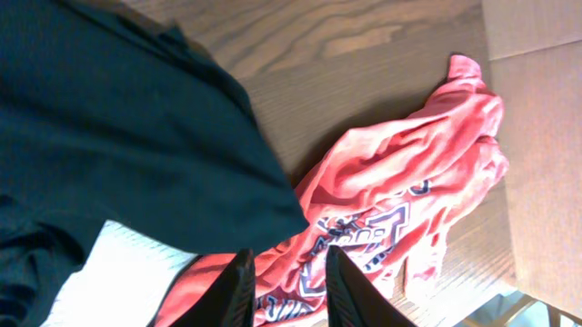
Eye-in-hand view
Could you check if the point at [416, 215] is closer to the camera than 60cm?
Yes.

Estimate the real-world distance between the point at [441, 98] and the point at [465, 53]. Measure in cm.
Estimated: 9cm.

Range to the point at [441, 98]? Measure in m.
Roughly 0.40m.

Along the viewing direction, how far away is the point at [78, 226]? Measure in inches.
Estimated at 10in.

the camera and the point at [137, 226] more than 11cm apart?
Yes.

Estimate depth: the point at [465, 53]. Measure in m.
That's 0.42m.

